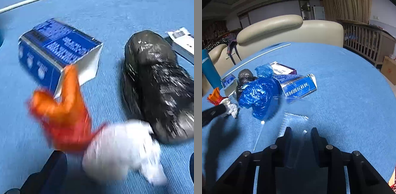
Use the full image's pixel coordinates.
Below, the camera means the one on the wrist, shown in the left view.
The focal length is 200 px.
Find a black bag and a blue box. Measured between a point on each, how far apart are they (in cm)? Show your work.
Black bag: at (160, 86), depth ≈ 17.3 cm
Blue box: at (59, 53), depth ≈ 19.1 cm
Gap in the image plane ≈ 10.3 cm
Depth gap = 19.1 - 17.3 = 1.8 cm
Straight-line distance = √(gap in the image plane² + depth gap²) = √(10.3² + 1.8²) = 10.5 cm
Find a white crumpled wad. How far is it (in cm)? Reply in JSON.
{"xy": [121, 154], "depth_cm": 12.8}
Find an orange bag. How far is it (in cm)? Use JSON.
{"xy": [62, 112], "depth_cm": 11.6}
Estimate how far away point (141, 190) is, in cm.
15.2
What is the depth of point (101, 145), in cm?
13.2
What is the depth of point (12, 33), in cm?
27.9
